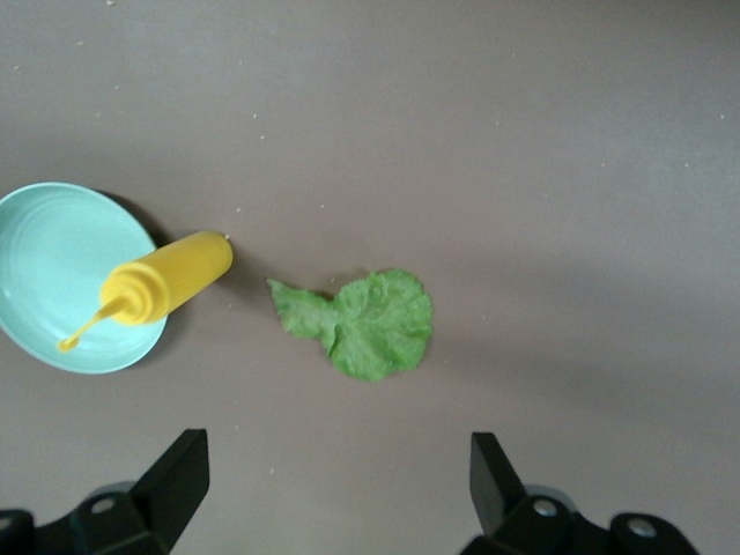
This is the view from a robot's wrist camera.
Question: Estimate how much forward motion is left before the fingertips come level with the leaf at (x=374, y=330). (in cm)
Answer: 28 centimetres

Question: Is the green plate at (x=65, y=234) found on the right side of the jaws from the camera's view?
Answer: No

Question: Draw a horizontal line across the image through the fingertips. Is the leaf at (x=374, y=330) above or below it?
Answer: Above

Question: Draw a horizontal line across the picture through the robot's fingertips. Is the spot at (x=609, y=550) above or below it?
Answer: Below

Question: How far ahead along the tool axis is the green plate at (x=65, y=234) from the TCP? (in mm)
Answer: 298 millimetres

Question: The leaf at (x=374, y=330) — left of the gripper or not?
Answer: No

